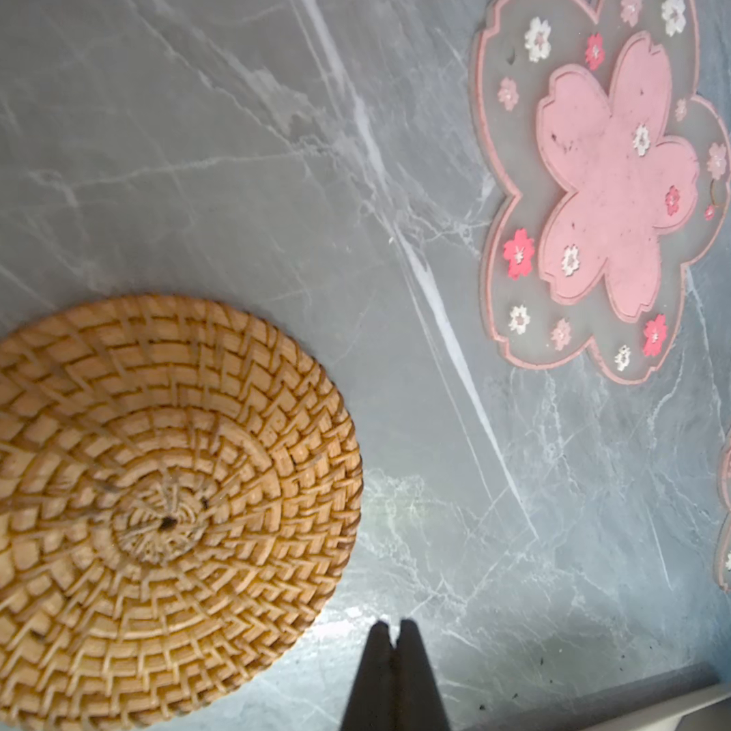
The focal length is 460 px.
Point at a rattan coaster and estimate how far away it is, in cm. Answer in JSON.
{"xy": [117, 527], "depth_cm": 11.3}
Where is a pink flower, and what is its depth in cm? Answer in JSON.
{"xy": [517, 252], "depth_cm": 16.4}
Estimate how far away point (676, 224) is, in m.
0.207
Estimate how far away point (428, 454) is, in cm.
16.2
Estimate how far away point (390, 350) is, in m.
0.147
